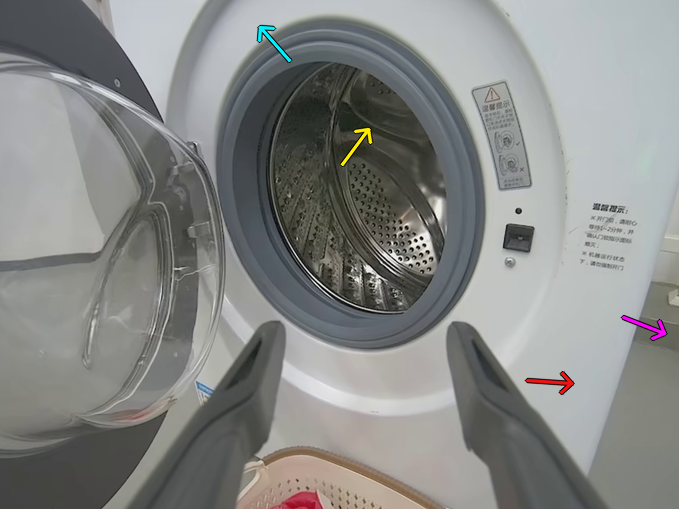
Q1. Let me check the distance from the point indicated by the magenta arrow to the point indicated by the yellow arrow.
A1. Around 849 millimeters.

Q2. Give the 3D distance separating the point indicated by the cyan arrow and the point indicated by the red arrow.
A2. Around 425 millimeters.

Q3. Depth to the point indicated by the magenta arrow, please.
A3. Around 924 millimeters.

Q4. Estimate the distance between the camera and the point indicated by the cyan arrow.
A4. Around 400 millimeters.

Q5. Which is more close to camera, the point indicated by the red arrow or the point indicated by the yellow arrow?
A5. The point indicated by the red arrow.

